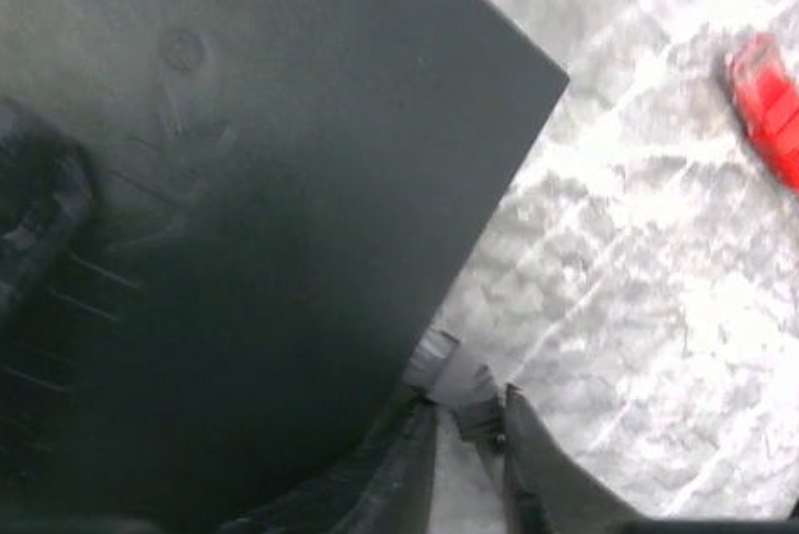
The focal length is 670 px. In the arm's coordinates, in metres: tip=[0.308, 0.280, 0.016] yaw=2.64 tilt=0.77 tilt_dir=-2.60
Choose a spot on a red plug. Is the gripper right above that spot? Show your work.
Red plug: pixel (772, 108)
Going straight down, the gripper lands at: (464, 410)
Error right in the image ≈ 0.078 m
Error up in the image ≈ 0.067 m
Image right, in the arm's axes = (cos(yaw), sin(yaw)) = (cos(2.64), sin(2.64)) = (-0.877, 0.481)
Image up, in the arm's axes = (-sin(yaw), cos(yaw)) = (-0.481, -0.877)
Move = error right * image right + error up * image up = 0.078 * (-0.877, 0.481) + 0.067 * (-0.481, -0.877) = (-0.101, -0.021) m
Target = tip + move = (0.308, 0.280) + (-0.101, -0.021) = (0.207, 0.259) m
Length of the move = sqrt((-0.101)^2 + (-0.021)^2) = 0.103 m
Lined up (within 0.02 m)? 0.103 >= 0.02, so no
